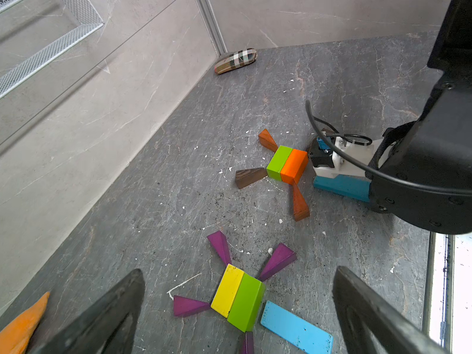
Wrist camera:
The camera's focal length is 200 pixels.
Determine the axial distance between the fingertips and the yellow brick at x=226, y=293.
1. 107.0 centimeters 2. 11.6 centimeters 3. 51.1 centimeters 4. 24.4 centimeters
2
Determine the axial distance between the fingertips and the pale blue bar at x=314, y=341.
1. 1.4 centimeters 2. 6.2 centimeters 3. 3.0 centimeters 4. 13.0 centimeters
2
Determine the axial distance between the fingertips and the green brick at x=245, y=306.
1. 34.9 centimeters 2. 9.8 centimeters 3. 66.0 centimeters 4. 18.5 centimeters
2
In the image, to point at the green brick at x=245, y=306, up or down for the end effector?
1. up 2. down
2
I need to center on the yellow brick at x=226, y=293. Shift left or right?
1. right 2. left
2
Move the jaws to point at the pale blue bar at x=314, y=341: how far each way?
1. right 9.1 centimeters, down 19.2 centimeters 2. right 9.1 centimeters, up 19.2 centimeters 3. left 9.1 centimeters, down 19.2 centimeters 4. left 9.1 centimeters, up 19.2 centimeters
1
What's the horizontal offset of the green brick at x=245, y=306 from the tool tip in this view (cm)?
right 1.0 centimeters
